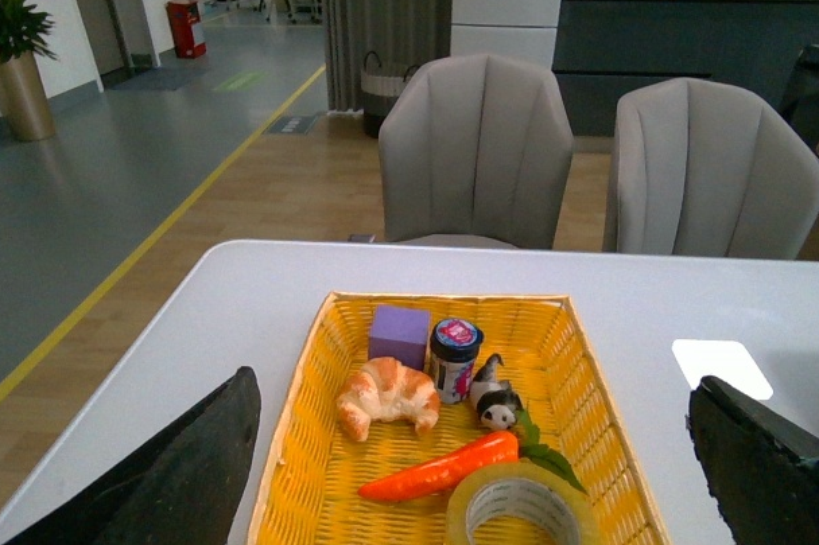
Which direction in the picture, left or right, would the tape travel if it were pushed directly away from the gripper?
right
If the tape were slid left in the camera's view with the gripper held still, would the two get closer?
yes
